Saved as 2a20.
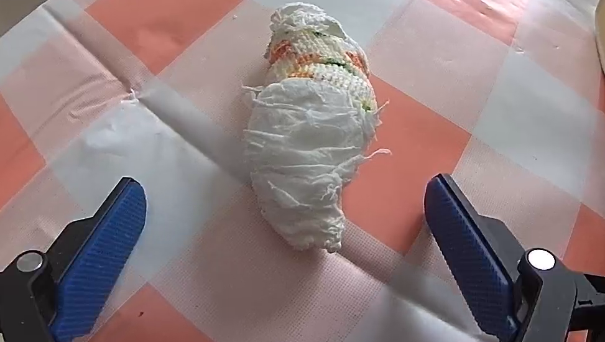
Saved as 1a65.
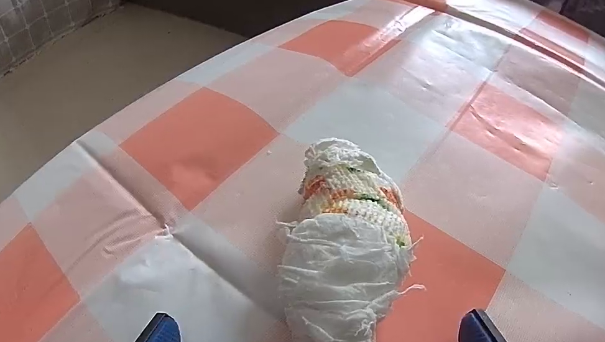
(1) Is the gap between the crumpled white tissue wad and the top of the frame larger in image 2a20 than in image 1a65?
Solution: No
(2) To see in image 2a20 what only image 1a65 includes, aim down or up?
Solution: Up
